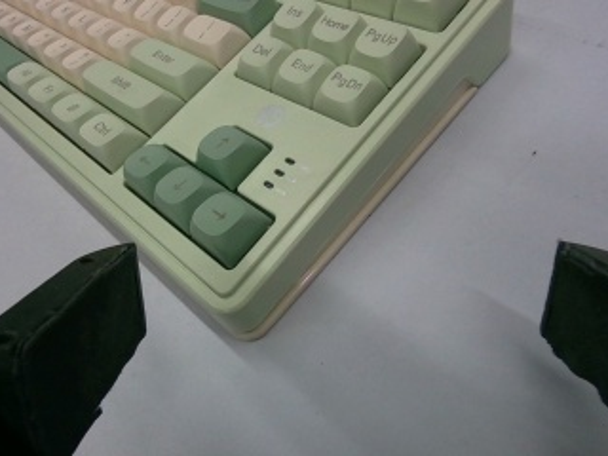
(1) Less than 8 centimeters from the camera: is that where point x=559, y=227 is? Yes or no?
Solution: No.
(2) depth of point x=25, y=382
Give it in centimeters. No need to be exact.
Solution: Point x=25, y=382 sits about 6 centimeters away.
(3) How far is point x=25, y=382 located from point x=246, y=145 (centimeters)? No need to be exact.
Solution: Best guess: 9 centimeters.
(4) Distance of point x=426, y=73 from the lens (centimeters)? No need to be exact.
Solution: Roughly 13 centimeters.
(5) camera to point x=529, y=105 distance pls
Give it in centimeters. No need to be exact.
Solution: Roughly 15 centimeters from the viewpoint.
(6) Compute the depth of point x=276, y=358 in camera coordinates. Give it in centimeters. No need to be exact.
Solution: Close to 12 centimeters.
